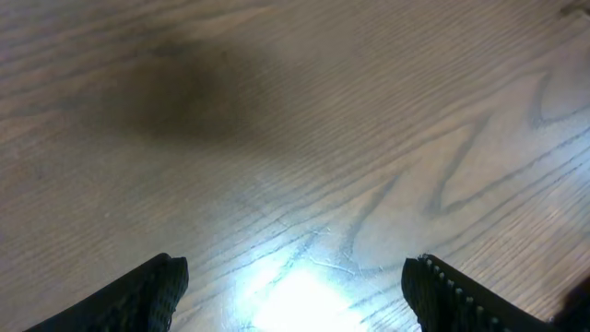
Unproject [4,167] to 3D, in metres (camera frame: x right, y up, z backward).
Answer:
(-0.211, 0.000, -0.213)

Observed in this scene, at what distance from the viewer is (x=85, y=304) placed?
0.06 metres

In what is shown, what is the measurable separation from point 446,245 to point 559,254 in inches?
4.83

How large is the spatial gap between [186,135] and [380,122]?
0.16m

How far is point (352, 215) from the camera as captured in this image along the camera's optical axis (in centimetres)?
25.5

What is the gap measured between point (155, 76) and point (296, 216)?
15.8cm

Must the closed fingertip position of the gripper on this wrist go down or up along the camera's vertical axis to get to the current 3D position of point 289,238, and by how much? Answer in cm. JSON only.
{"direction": "down", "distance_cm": 2.5}

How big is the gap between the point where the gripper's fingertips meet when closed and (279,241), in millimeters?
152

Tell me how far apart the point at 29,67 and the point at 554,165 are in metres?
0.46

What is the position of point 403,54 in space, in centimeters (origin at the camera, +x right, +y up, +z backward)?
(9.6, 10.1, -27.0)

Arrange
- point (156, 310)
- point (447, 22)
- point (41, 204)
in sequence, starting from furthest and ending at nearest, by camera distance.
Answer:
point (447, 22) > point (41, 204) > point (156, 310)

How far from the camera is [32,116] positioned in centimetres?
21.8

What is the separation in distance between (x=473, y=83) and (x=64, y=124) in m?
0.35

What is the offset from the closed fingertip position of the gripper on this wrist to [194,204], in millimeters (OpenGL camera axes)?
(-80, 4, -139)

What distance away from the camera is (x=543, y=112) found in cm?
29.3

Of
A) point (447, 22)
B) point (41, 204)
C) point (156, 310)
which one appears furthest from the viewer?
point (447, 22)

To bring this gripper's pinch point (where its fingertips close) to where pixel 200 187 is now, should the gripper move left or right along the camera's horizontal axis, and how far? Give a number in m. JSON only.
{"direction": "left", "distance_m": 0.075}

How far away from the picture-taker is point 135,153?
0.23 metres

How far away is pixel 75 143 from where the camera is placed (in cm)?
22.2

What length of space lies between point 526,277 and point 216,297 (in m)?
0.29

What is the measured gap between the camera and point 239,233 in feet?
0.78

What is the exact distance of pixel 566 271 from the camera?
0.29 meters

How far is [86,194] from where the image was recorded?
0.22 meters

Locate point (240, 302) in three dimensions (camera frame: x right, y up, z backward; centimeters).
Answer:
(-4.5, -10.7, -23.7)

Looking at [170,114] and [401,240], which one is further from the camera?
[401,240]

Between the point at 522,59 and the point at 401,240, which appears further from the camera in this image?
the point at 522,59

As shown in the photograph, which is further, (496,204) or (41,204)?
(496,204)
